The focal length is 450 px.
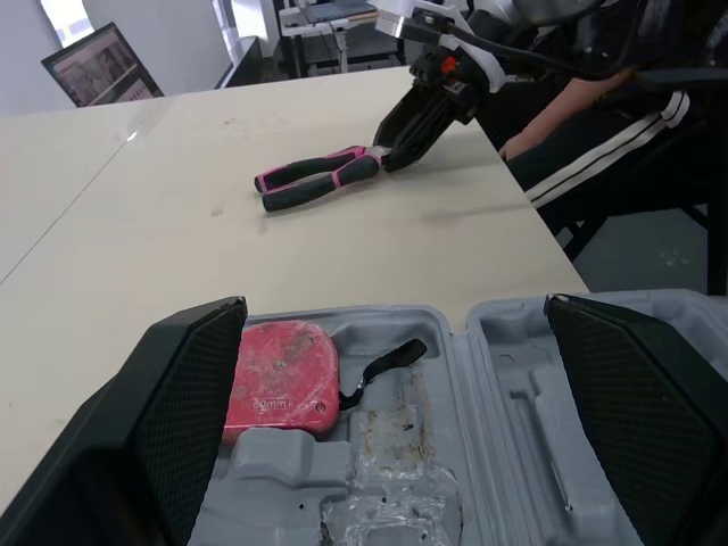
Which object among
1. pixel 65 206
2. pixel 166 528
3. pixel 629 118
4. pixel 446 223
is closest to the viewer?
pixel 166 528

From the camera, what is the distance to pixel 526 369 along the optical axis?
207mm

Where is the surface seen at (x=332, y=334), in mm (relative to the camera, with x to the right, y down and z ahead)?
(-15, 32, 231)

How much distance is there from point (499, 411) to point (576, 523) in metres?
0.049

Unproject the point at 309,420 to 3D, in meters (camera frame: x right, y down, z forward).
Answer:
(-0.022, 0.064, 0.194)

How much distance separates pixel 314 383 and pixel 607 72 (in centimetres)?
26.4

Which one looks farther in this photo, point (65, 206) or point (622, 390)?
point (65, 206)

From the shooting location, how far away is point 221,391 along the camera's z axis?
8.7 centimetres

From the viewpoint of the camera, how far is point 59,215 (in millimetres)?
412

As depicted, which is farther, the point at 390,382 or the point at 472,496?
the point at 390,382

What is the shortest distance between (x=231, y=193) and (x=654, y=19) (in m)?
0.333

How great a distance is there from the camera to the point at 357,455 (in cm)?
18.5

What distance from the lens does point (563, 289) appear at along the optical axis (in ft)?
0.830

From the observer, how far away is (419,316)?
0.762ft

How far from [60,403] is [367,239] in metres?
0.205

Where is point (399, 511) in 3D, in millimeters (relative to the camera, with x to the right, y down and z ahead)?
(14, 89, 166)

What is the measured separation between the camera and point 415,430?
0.624 ft

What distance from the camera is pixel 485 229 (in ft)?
1.018

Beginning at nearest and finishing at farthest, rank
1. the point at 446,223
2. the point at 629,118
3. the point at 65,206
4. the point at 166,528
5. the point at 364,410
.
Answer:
the point at 166,528 < the point at 364,410 < the point at 446,223 < the point at 65,206 < the point at 629,118

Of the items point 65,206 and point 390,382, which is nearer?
point 390,382

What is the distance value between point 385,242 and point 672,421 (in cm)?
25.4

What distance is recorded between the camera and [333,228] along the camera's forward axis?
335 millimetres

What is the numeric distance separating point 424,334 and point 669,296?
0.398 ft
